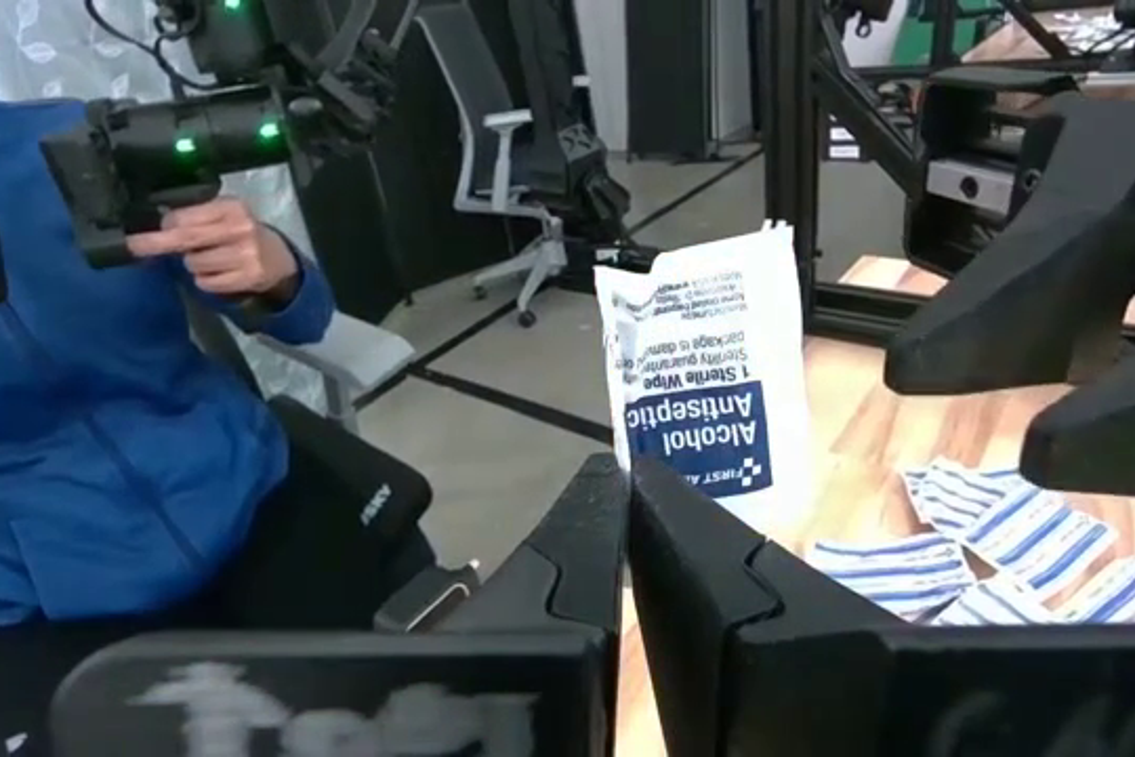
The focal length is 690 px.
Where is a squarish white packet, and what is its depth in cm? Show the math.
Pixel: (705, 329)
Endpoints: (611, 397), (803, 374)
Apparent size = √((803 − 611)² + (397 − 374)²) = 193 px
Physical size ≈ 3.2 cm
Depth = focal length × physical size ÷ apparent size = 690 × 3.2 ÷ 193 = 11.4 cm
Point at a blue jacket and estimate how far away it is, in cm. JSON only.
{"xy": [97, 448], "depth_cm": 67.0}
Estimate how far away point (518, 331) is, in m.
2.68
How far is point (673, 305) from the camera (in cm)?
10.9
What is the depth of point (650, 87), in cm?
363.2
